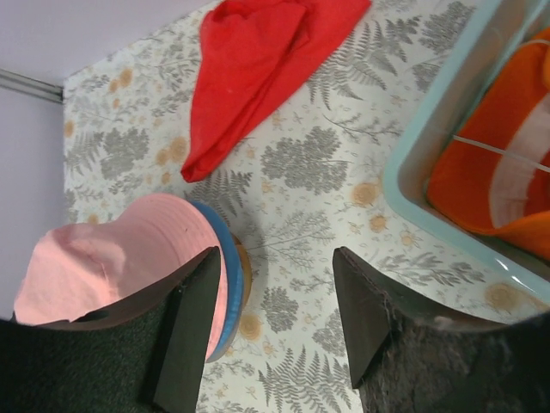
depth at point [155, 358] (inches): 2.9
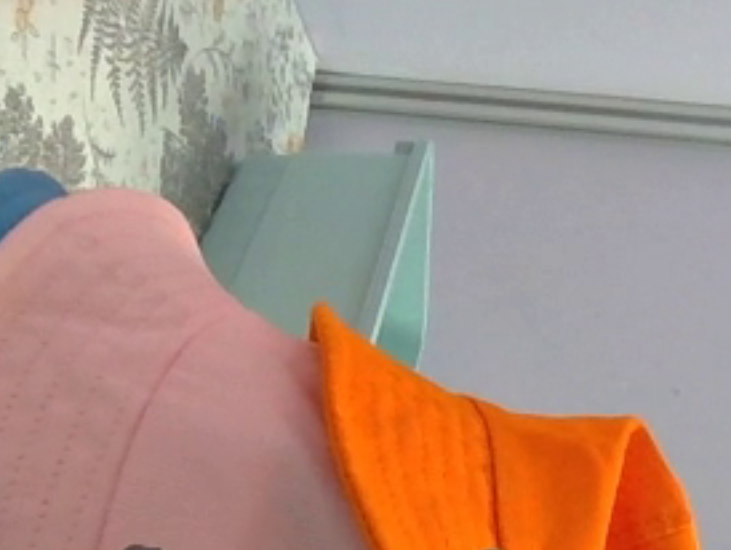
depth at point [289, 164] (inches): 30.9
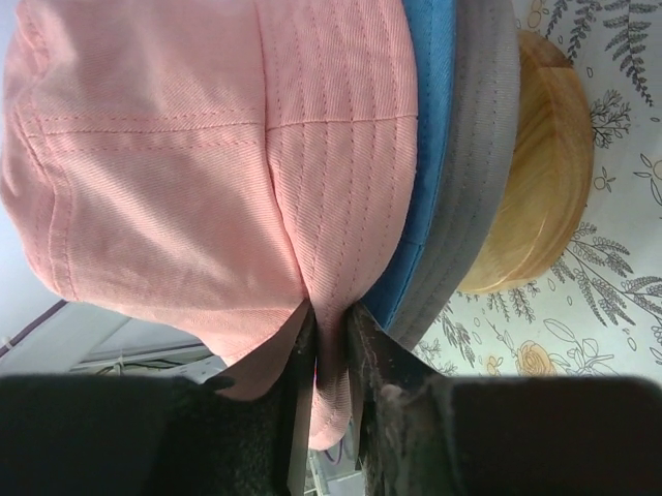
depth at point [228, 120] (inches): 4.5
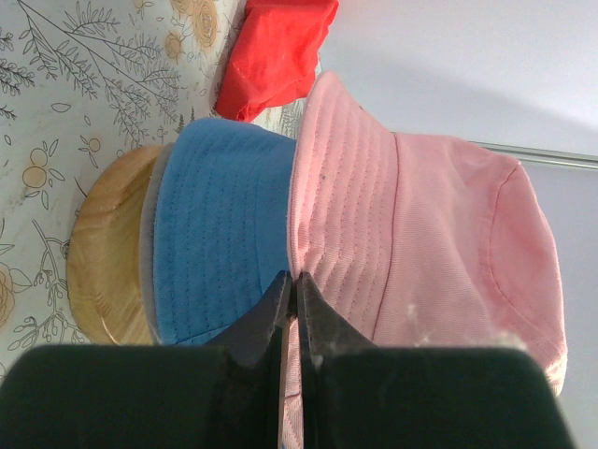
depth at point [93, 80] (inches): 8.0
